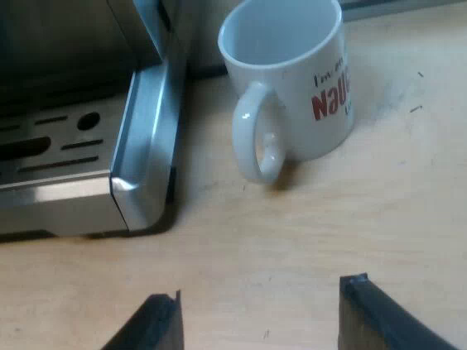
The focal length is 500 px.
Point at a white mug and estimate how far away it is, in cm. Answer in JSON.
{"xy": [292, 79], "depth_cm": 31.3}
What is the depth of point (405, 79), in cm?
40.2
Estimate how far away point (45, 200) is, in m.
0.354
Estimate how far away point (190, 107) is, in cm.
45.1
